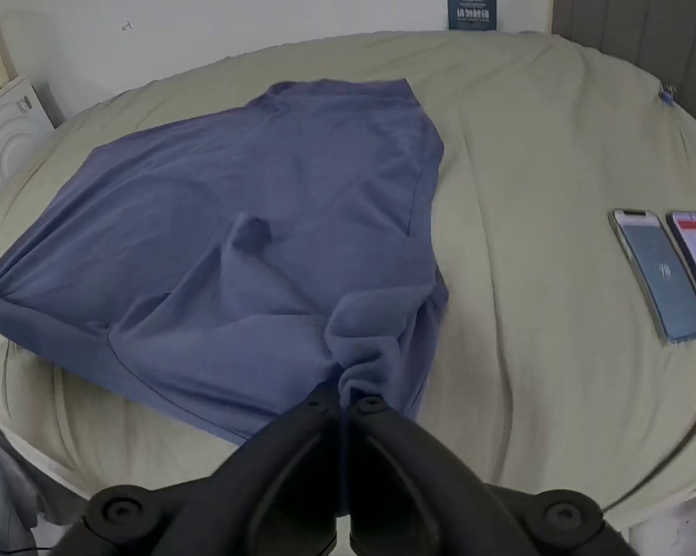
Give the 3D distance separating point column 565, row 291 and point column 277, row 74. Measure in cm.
65.0 cm
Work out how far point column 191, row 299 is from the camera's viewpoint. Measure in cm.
21.1 cm
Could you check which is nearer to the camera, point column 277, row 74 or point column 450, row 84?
point column 450, row 84
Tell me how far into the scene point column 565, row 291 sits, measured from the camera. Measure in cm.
20.1 cm
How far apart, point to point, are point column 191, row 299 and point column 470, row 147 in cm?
31.3 cm
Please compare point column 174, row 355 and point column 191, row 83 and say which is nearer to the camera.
point column 174, row 355
